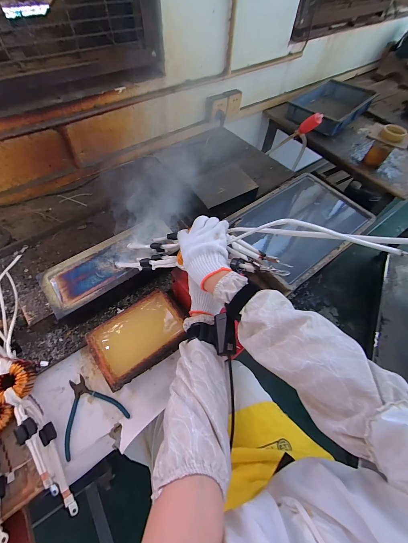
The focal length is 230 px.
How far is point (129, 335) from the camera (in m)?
0.508
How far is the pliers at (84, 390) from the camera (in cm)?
49.0
